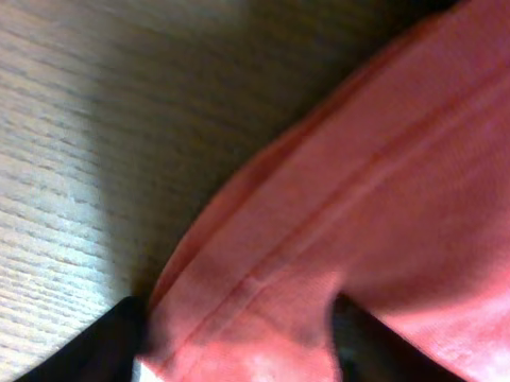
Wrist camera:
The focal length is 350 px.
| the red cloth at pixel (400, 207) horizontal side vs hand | right |
